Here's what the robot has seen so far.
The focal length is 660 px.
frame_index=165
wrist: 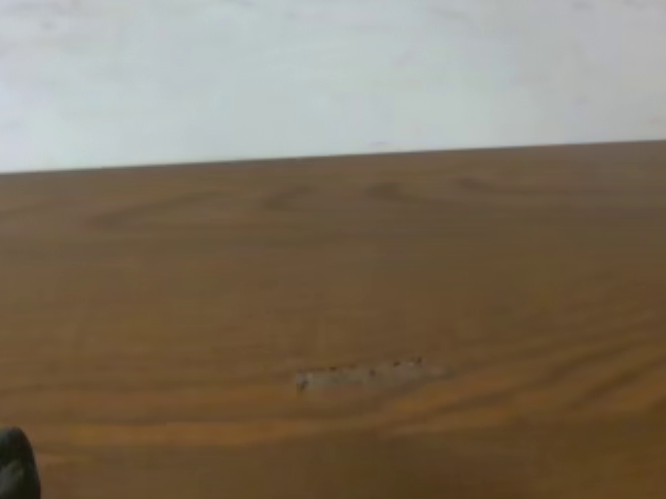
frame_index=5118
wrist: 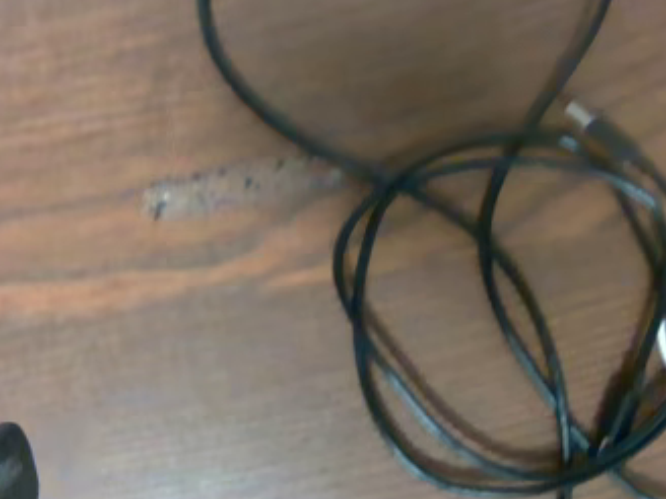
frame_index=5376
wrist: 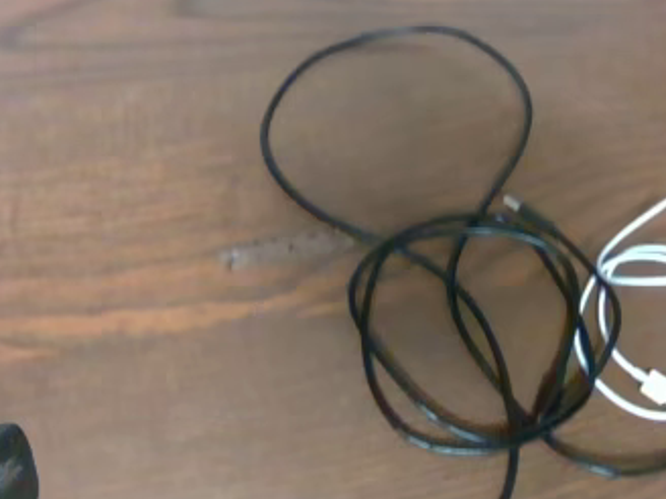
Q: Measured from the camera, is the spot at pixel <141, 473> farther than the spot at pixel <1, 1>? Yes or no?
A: no
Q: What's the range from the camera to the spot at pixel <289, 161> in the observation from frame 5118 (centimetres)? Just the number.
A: 27.8
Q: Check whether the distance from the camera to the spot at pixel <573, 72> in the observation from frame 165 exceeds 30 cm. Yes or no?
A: yes
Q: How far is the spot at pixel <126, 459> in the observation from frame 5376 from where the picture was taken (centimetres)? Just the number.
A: 35.5
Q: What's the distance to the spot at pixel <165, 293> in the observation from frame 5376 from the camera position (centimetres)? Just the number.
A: 39.7
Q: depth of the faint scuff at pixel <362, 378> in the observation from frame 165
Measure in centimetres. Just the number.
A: 35.2
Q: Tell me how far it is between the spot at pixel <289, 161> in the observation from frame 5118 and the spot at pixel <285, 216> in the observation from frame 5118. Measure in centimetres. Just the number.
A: 2.4
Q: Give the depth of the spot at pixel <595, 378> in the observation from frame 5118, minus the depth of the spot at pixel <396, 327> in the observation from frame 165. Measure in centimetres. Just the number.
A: -12.6
